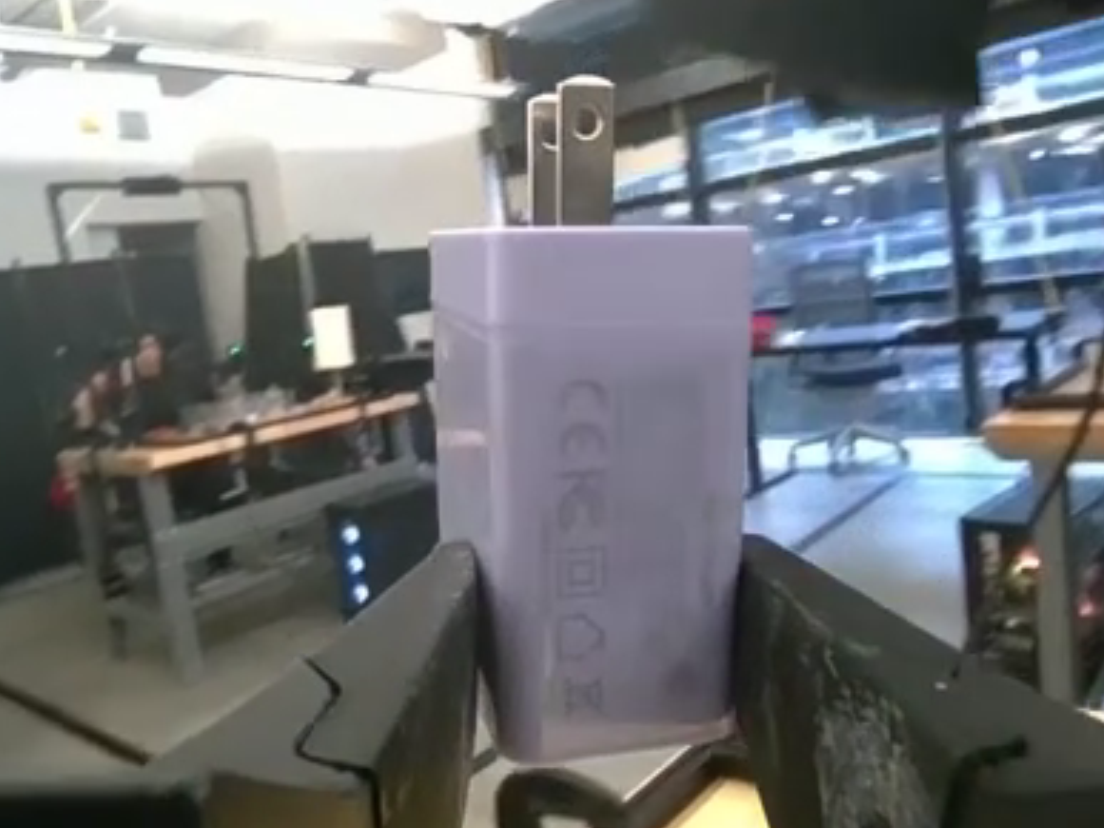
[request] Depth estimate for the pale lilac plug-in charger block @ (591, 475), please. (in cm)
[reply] 9.1 cm
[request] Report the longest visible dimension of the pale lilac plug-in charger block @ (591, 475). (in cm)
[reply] 5.3 cm
